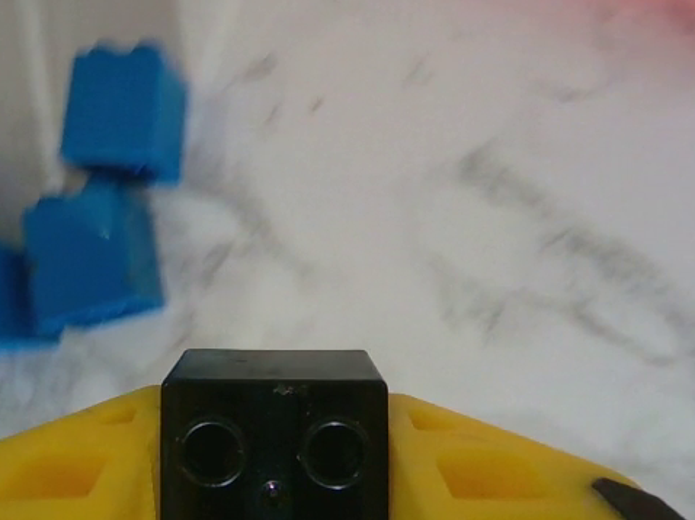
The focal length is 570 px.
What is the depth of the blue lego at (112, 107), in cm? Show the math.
Physical span ≈ 4.0 cm
Endpoints: (66, 102), (183, 116)
Span in the image = √((183 - 66)² + (116 - 102)²) = 118 px
Distance from the camera = focal length × physical span / span in the image = 570 × 4.0 / 118 = 19.3 cm
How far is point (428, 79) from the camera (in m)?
0.203
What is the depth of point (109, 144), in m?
0.182
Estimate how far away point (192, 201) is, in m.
0.207
